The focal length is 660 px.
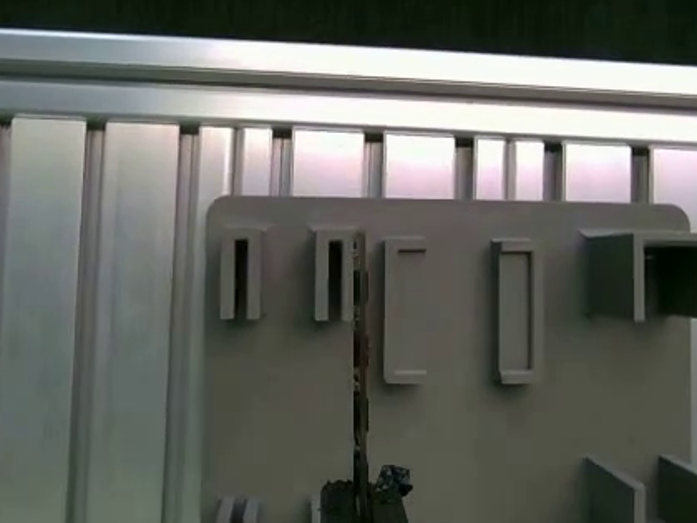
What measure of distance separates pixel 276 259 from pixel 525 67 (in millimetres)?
137

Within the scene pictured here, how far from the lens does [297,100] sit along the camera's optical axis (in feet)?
0.91

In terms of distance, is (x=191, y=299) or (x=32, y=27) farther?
(x=32, y=27)

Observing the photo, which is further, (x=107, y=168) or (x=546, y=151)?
(x=546, y=151)

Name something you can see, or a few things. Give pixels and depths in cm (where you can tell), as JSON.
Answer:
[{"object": "grey fixture", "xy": [536, 459], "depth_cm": 28.2}, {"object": "ram stick", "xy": [362, 377]}]

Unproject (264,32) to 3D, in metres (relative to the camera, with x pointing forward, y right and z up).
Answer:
(1.078, -0.140, 0.383)

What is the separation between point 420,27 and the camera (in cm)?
110.5

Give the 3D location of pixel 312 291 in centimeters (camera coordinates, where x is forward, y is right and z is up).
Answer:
(27.4, -1.5, -1.2)

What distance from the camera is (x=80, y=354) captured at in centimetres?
27.1

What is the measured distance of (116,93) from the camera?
0.888ft

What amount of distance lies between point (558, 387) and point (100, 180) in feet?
0.70

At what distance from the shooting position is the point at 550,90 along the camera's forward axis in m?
0.29

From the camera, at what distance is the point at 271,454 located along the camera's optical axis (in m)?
0.27

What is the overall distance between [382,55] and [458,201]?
2.80 inches

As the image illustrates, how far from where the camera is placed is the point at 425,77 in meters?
0.28

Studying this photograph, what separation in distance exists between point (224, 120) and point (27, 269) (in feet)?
0.34

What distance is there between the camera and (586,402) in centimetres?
28.4
